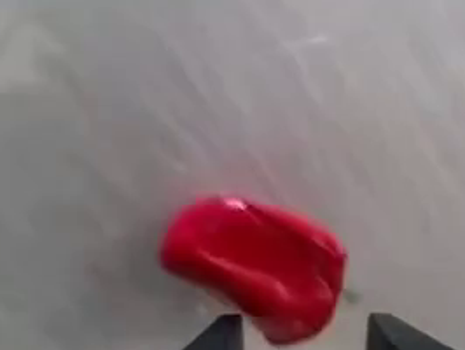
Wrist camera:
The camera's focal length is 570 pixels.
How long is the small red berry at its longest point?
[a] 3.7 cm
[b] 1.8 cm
[a]
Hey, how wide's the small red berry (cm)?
2.1 cm
